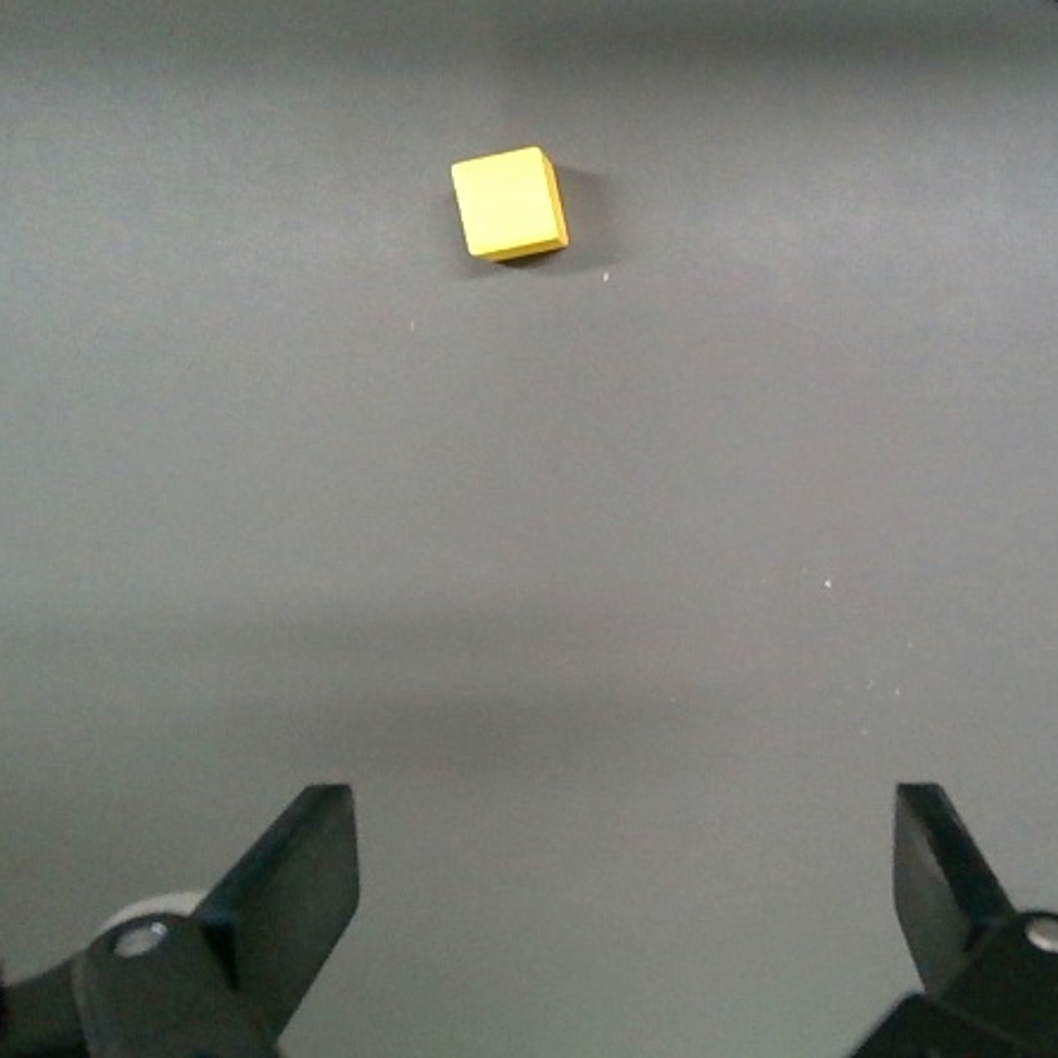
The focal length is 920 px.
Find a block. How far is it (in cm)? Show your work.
Pixel: (505, 191)
Endpoints: (499, 155), (521, 255)
Span in the image = sqrt((521 - 499)**2 + (255 - 155)**2) = 102 px
True span ~ 5.4 cm
Depth = focal length * true span / span in the image = 920 * 5.4 / 102 = 48.7 cm
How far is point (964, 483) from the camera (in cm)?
56.8
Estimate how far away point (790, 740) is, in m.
0.597
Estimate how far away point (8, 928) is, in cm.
63.0
